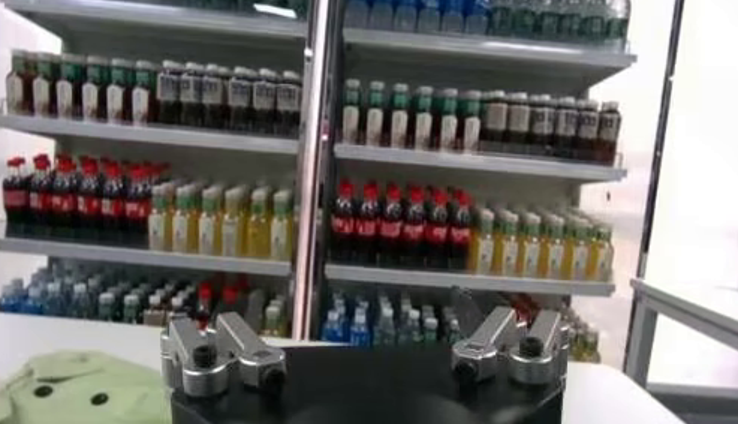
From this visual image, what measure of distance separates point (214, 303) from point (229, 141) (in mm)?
494

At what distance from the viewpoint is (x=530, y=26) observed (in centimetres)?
153.1

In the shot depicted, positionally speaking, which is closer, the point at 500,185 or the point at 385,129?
the point at 385,129

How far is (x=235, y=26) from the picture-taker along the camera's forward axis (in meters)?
1.459

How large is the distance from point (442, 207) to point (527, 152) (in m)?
0.323

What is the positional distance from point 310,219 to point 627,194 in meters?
0.964

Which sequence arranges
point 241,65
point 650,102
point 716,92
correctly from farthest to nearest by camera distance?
point 716,92, point 241,65, point 650,102

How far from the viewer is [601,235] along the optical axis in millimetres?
1519

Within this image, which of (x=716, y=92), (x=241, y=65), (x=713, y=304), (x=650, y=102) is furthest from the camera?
(x=716, y=92)

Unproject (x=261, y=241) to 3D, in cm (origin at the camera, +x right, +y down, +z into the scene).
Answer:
(-32.6, 9.1, 150.2)

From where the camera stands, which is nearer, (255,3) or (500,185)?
(255,3)

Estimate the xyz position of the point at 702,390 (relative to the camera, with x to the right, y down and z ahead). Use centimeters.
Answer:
(151.6, 80.8, 221.1)

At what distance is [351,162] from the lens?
1744 millimetres

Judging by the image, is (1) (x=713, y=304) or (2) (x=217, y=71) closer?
(1) (x=713, y=304)

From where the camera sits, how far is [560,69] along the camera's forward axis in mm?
1608

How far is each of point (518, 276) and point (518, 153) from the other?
37.9cm

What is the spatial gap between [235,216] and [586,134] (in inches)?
43.02

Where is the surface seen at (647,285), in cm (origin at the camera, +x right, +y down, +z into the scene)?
(71.8, 18.9, 126.8)

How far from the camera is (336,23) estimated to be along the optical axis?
1.376 m

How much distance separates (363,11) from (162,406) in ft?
4.444

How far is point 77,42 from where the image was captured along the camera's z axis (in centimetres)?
172.9

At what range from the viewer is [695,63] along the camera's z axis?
2089 millimetres

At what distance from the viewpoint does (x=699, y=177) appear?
214.2 centimetres
